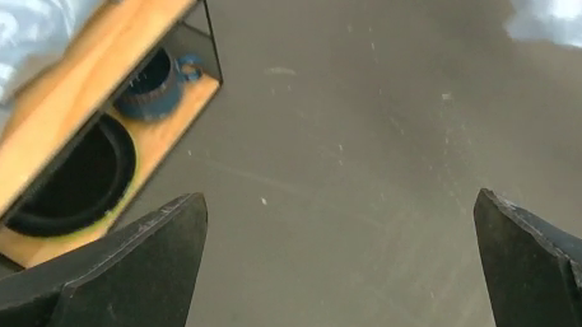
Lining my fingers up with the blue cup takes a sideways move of 200 mm to the left.
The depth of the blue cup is 532 mm.
